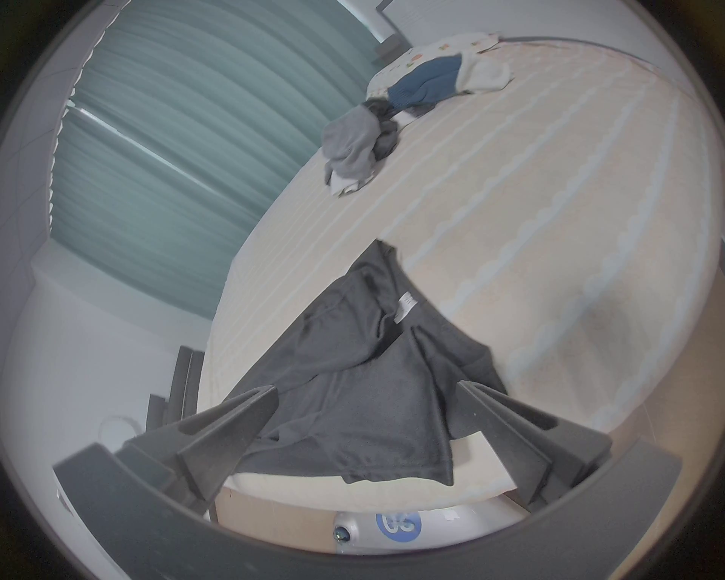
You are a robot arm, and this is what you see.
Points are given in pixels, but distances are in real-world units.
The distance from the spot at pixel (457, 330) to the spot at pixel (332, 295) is 17.0 centimetres.
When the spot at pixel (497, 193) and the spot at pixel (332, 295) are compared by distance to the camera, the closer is the spot at pixel (497, 193).
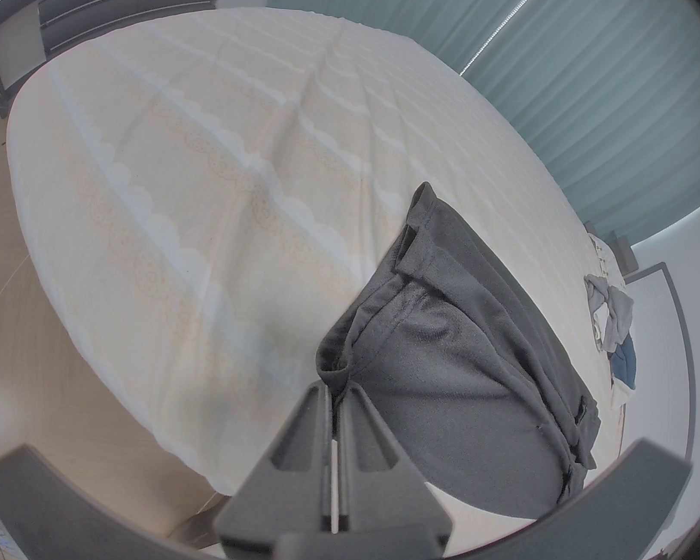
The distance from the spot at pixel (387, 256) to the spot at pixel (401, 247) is 1.2 centimetres.
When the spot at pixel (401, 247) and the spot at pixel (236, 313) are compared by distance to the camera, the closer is the spot at pixel (236, 313).
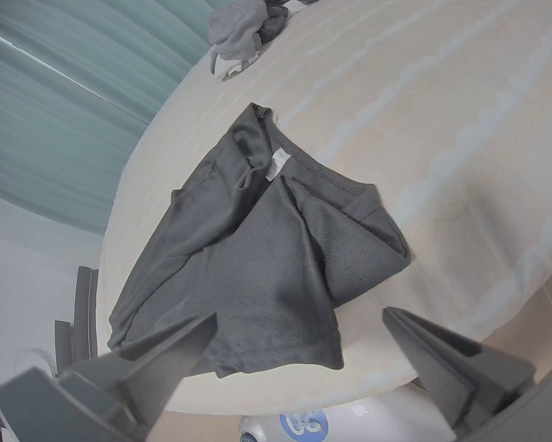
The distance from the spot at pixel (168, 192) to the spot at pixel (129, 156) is 169.6 centimetres.
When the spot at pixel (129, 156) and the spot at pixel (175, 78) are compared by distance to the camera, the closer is the spot at pixel (175, 78).
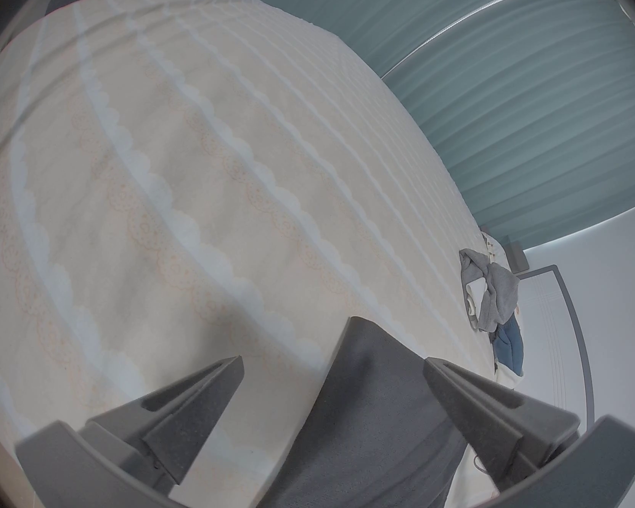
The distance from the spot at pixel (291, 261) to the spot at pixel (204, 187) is 7.9 centimetres.
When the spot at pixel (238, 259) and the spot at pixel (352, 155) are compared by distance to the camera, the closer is the spot at pixel (238, 259).
